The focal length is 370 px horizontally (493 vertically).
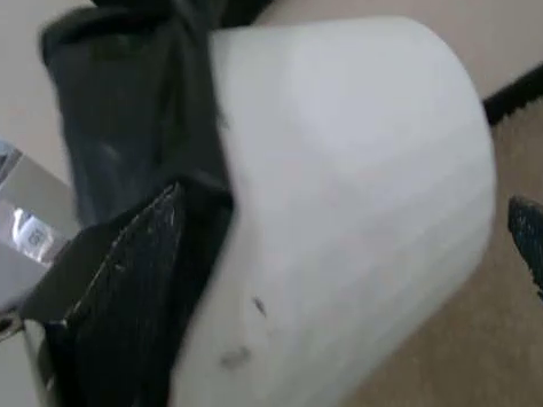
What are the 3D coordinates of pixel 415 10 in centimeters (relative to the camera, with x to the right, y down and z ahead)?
(22.8, -23.0, 56.8)

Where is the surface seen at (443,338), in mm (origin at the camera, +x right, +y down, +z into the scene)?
(286, 168, 600)

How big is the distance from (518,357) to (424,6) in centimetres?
42.1

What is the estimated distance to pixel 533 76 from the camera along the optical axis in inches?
24.52

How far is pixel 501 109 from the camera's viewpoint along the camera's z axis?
2.180 ft

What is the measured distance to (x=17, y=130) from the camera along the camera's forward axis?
776 millimetres

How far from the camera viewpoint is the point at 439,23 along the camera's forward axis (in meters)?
0.578

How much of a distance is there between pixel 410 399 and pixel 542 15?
1.683 ft

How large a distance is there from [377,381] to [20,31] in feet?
2.467

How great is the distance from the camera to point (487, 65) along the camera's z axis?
2.034 ft

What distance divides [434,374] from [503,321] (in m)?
0.123

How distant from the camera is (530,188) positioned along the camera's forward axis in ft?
1.955

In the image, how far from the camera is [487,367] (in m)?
0.538

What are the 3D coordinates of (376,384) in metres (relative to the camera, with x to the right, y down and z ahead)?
(0.184, 0.239, 0.647)

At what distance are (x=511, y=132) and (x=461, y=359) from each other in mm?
332

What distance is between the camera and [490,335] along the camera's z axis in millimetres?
552

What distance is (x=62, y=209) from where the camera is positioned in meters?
1.206

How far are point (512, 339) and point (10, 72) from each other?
0.902 metres
